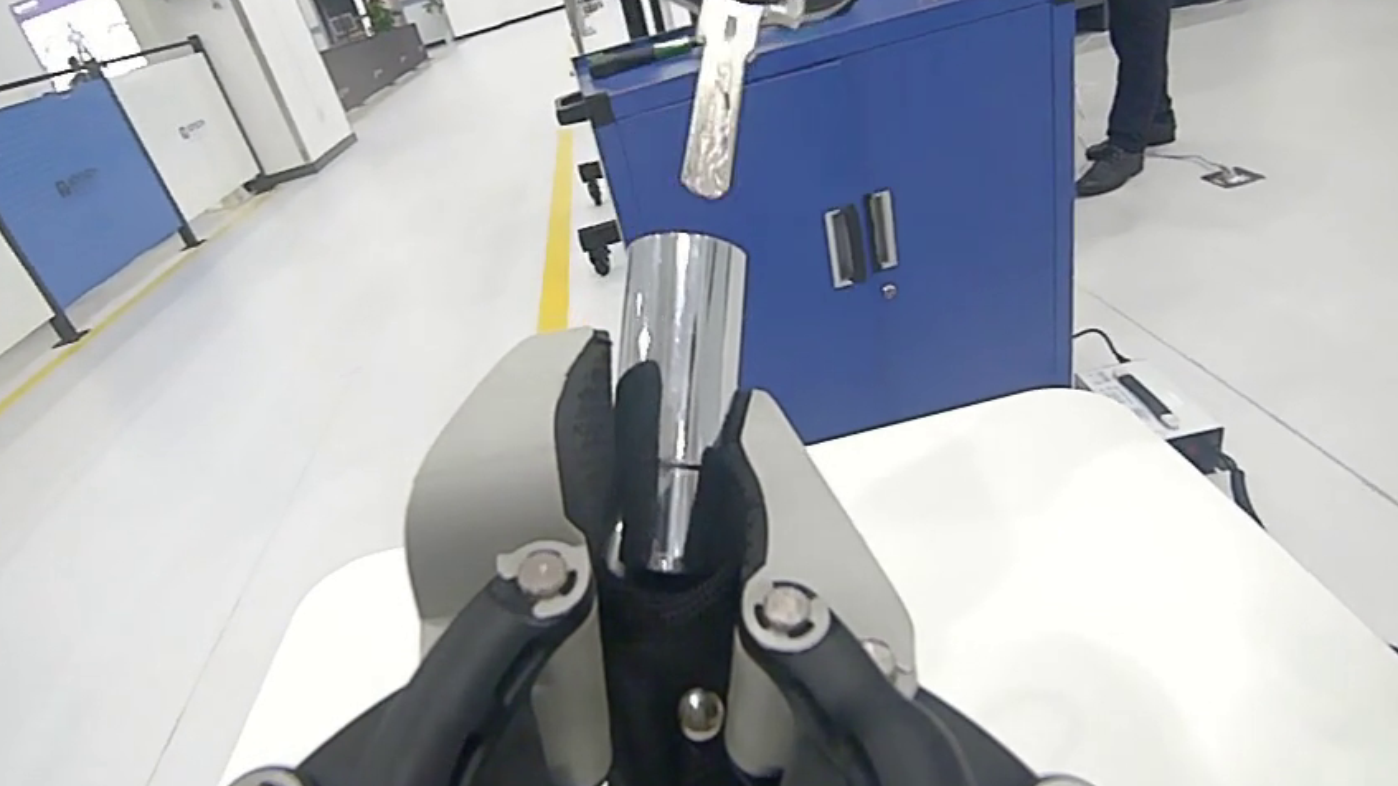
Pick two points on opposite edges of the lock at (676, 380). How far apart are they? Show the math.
Real size ≈ 5.1 cm
Endpoints: (664, 564), (686, 233)
Size in pixels = √((686 − 664)² + (564 − 233)²) = 332 px
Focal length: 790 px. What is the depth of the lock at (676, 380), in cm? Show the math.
Distance = focal length × real size / size in pixels = 790 × 5.1 / 332 = 12.1 cm
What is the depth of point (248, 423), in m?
2.416
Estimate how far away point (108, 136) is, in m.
4.303
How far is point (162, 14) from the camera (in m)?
4.893
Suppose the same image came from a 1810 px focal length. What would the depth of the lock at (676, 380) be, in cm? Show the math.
Distance = focal length × real size / size in pixels = 1810 × 5.1 / 332 = 27.8 cm
